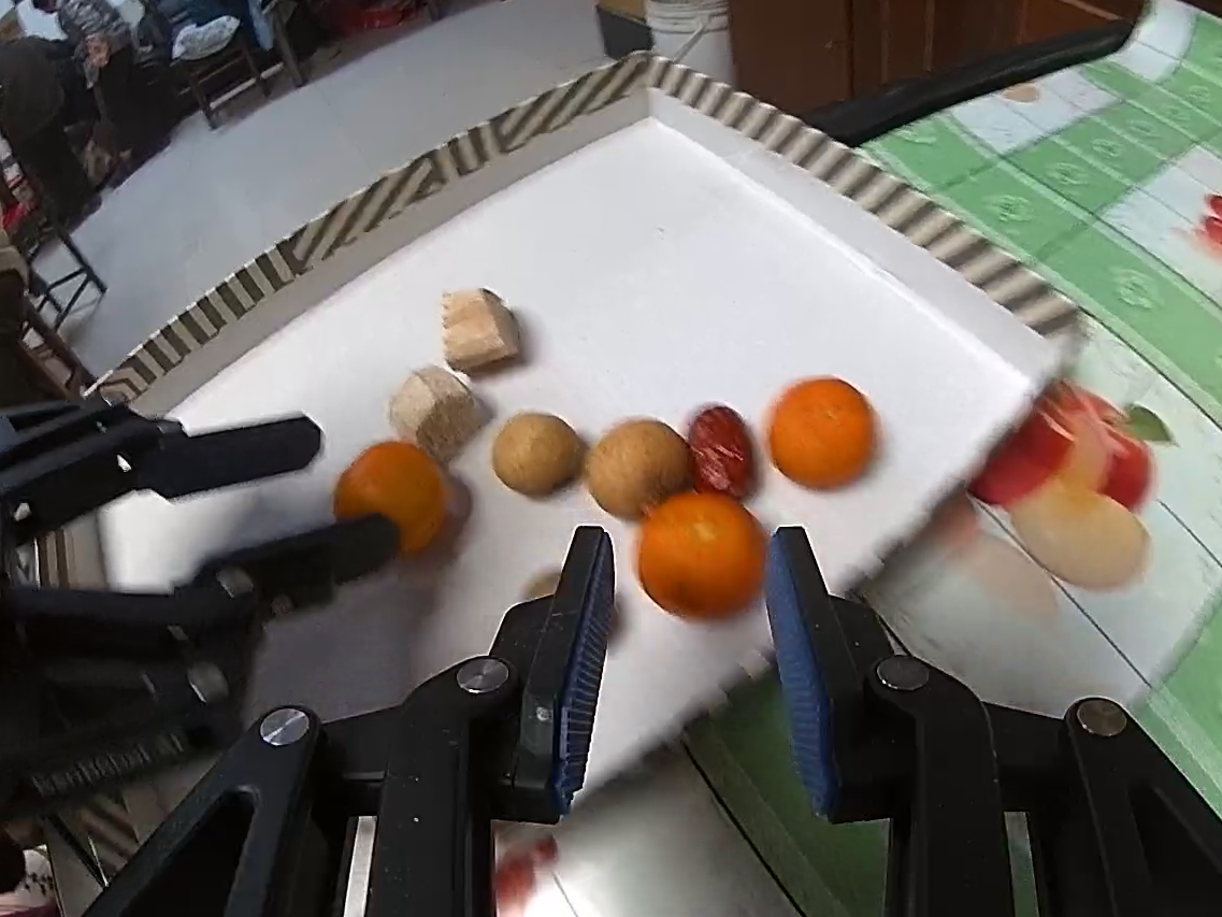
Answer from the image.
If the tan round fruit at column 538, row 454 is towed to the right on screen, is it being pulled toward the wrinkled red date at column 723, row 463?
Yes

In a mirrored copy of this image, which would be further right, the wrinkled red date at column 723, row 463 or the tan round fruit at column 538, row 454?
The tan round fruit

